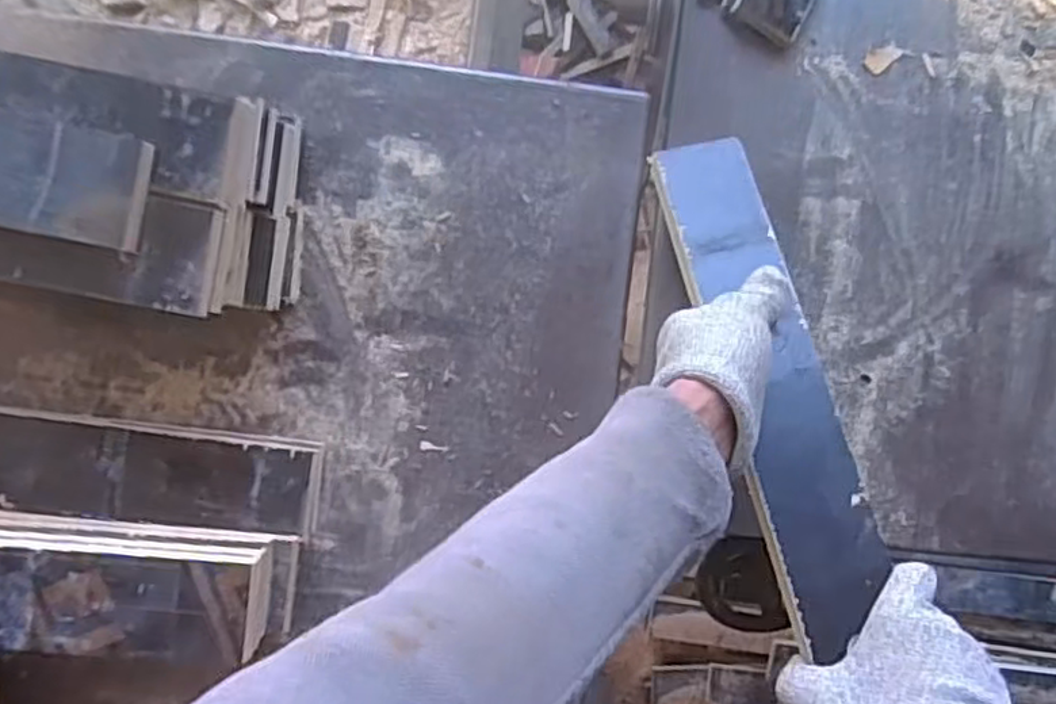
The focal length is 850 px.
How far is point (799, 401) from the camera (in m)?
0.52
